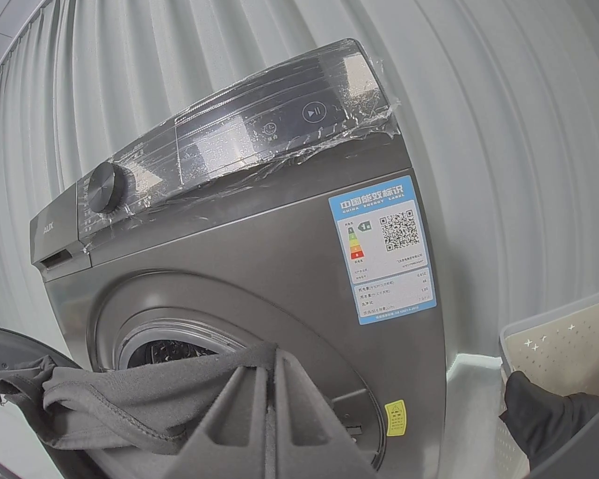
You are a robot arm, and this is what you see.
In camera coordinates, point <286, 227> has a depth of 0.197 m.
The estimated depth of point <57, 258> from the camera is 0.266 m.
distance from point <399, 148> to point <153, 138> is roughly 0.231 m
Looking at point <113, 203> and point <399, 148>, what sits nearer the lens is point <399, 148>.
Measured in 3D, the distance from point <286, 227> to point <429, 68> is 0.784 m.
